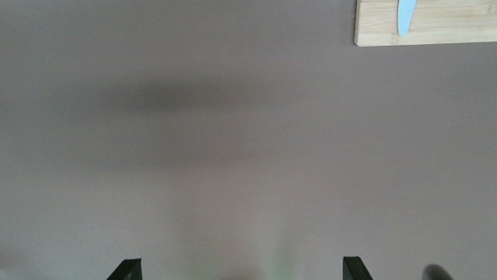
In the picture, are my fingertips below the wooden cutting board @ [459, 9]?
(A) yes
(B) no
(A)

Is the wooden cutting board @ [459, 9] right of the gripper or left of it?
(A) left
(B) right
(B)

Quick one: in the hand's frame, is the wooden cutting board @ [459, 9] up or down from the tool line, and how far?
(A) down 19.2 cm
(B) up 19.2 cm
(B)

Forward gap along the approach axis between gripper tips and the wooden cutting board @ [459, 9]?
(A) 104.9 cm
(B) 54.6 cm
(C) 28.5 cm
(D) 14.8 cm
(C)

